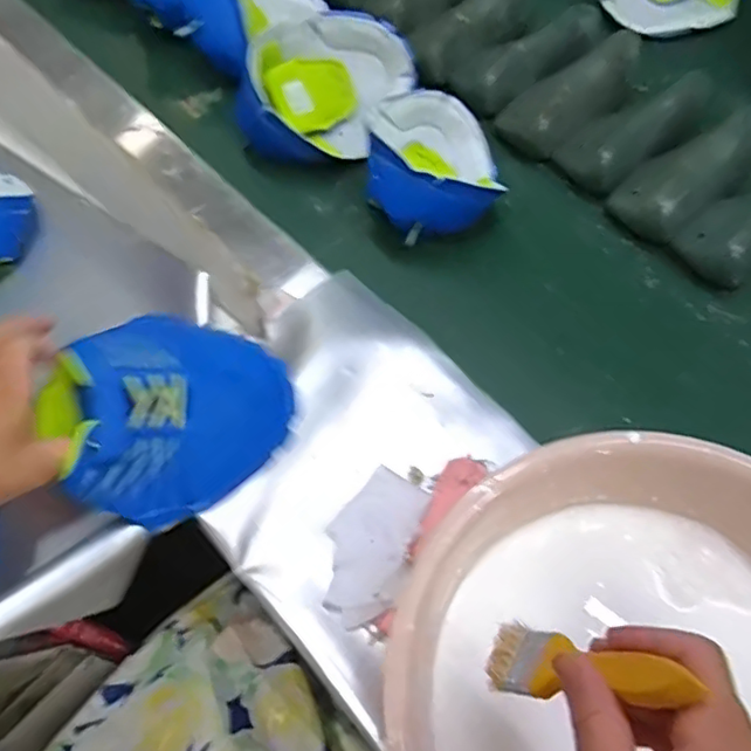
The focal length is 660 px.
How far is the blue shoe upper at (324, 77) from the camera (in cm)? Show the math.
Edges: (238, 87), (415, 86)
True size across the line of sight ≈ 20.0 cm
Size in the image = √((415 - 238)² + (87 - 86)²) = 177 px
Distance = focal length · true size / size in the image = 660 · 20.0 / 177 = 74.6 cm
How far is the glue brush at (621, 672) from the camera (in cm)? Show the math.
Edges: (490, 653), (702, 700)
True size across the line of sight ≈ 10.5 cm
Size in the image = √((702 - 490)² + (700 - 653)²) = 217 px
Distance = focal length · true size / size in the image = 660 · 10.5 / 217 = 31.9 cm
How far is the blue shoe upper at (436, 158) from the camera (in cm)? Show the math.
Edges: (414, 89), (414, 244)
True size across the line of sight ≈ 16.1 cm
Size in the image = 244 - 89 = 155 px
Distance = focal length · true size / size in the image = 660 · 16.1 / 155 = 68.6 cm
